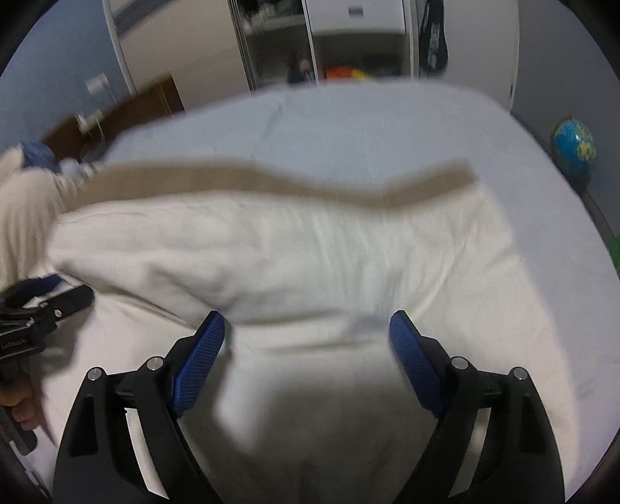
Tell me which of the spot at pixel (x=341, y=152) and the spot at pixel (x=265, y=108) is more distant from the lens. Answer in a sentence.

Of the spot at pixel (x=341, y=152) and the spot at pixel (x=265, y=108), the more remote from the camera is the spot at pixel (x=265, y=108).

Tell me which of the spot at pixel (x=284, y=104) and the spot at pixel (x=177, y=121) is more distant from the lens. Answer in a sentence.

Of the spot at pixel (x=284, y=104) and the spot at pixel (x=177, y=121), the more remote from the camera is the spot at pixel (x=177, y=121).

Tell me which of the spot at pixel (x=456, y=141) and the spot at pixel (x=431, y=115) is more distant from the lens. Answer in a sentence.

Of the spot at pixel (x=456, y=141) and the spot at pixel (x=431, y=115), the more remote from the camera is the spot at pixel (x=431, y=115).

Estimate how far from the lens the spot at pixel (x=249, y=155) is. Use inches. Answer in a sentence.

The image puts the spot at pixel (x=249, y=155) at a depth of 14.3 inches.

